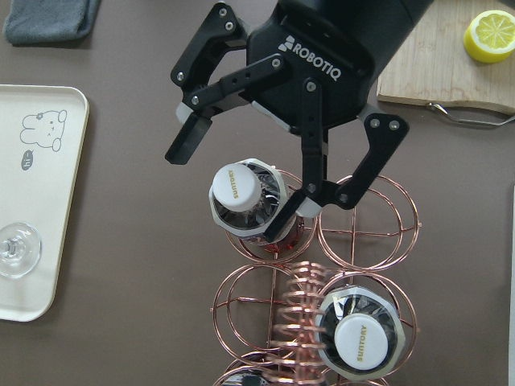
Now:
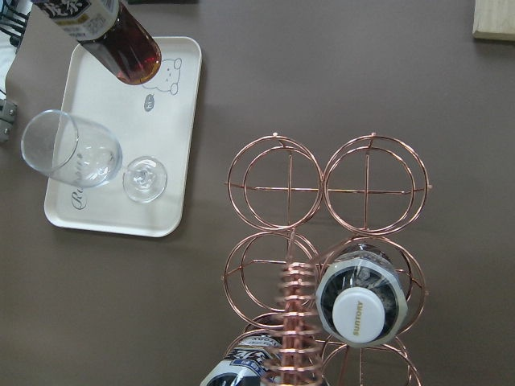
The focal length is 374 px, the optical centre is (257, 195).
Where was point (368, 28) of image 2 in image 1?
hidden
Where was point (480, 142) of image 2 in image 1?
[384, 214]
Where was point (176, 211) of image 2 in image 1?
[49, 288]
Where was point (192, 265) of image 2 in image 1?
[65, 354]
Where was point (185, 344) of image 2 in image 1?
out of view
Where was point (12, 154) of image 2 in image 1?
out of view
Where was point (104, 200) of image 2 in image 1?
out of view
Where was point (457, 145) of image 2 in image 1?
[360, 217]
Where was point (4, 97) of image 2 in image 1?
out of view
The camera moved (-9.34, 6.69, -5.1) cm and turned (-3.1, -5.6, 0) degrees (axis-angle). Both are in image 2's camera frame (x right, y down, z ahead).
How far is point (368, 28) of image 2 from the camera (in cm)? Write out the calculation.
In image 1: hidden, so can't triangulate
Estimated depth ~ 53.2 cm
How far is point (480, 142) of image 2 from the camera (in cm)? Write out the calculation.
In image 1: (384, 214)
Lens distortion: small
With the camera's turn undone = (384, 214) rotated by (3.1, 5.6, 0) degrees = (426, 194)
Disparity in x = 426 - 480 = -54 px
Pixels from centre = 426 - 257 = 169 px
Depth = (focal length * move right - pixels from centre * move ahead) / disparity = (374 * (-9.34) - 169 * (-5.1)) / (-54) = (-3493.16 - (-861.9)) / (-54) = -2631.26 / (-54) = 48.7 cm
